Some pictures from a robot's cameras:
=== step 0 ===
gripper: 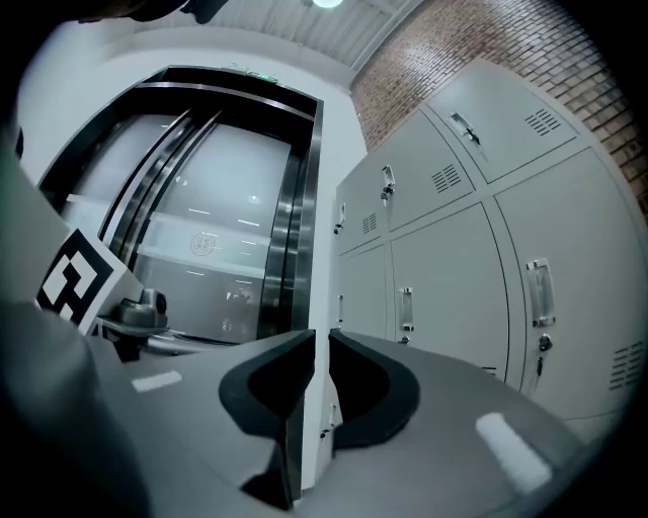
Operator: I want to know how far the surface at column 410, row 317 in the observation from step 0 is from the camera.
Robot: The depth of the surface at column 410, row 317 in the observation from step 0 is 32.9 cm.
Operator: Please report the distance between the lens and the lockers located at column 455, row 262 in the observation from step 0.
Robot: The lockers located at column 455, row 262 in the observation from step 0 is at a depth of 26.2 cm.
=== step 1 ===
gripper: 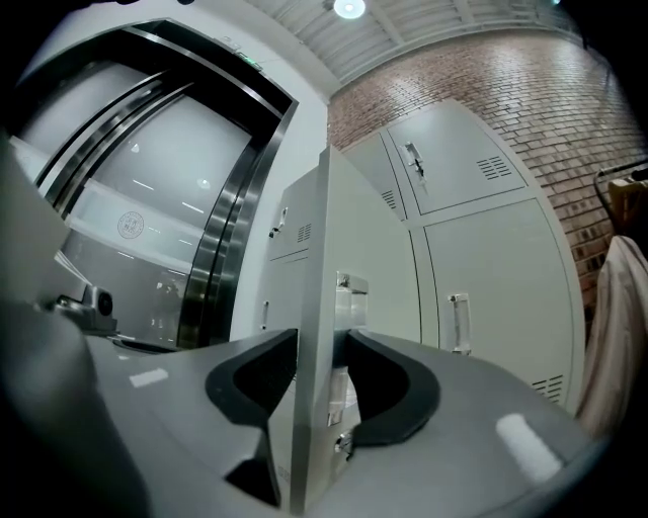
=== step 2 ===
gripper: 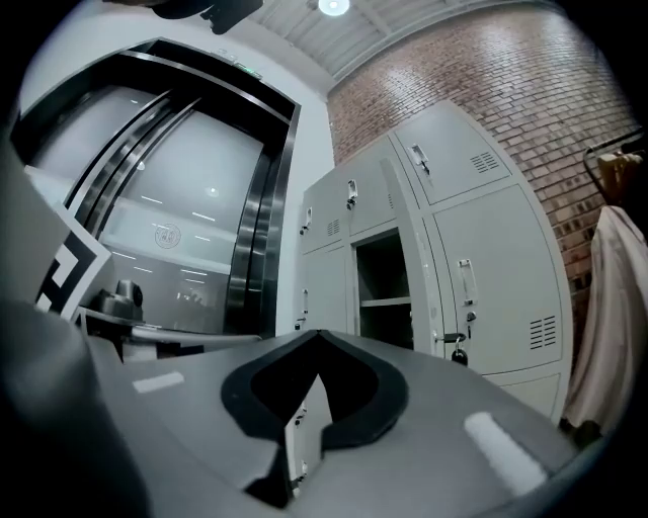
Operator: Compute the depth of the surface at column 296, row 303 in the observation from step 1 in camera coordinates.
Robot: The distance between the lens and the surface at column 296, row 303 in the observation from step 1 is 45.3 cm.
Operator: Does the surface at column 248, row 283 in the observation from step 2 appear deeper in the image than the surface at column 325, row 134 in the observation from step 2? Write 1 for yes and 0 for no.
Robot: 0
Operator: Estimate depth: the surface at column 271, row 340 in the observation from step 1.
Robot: In camera coordinates, the surface at column 271, row 340 in the observation from step 1 has a depth of 8.6 cm.
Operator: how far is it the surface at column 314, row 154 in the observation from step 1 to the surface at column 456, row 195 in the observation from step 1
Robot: The vector from the surface at column 314, row 154 in the observation from step 1 to the surface at column 456, row 195 in the observation from step 1 has a length of 136.7 cm.
